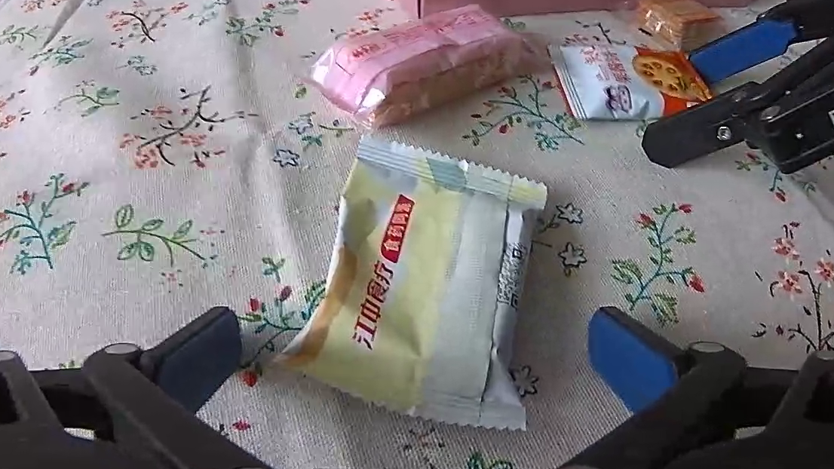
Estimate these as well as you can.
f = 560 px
the depth move for the orange-white cookie packet @ <630, 79> to reach the yellow-white packet @ <433, 286>, relative to the camera, is closer
For it to be horizontally centred in the picture, the orange-white cookie packet @ <630, 79> would have to travel to the left.
The photo shows the orange-white cookie packet @ <630, 79>, relative to the yellow-white packet @ <433, 286>, on the right.
the on-screen vertical direction for getting the yellow-white packet @ <433, 286> to the orange-white cookie packet @ <630, 79> is up
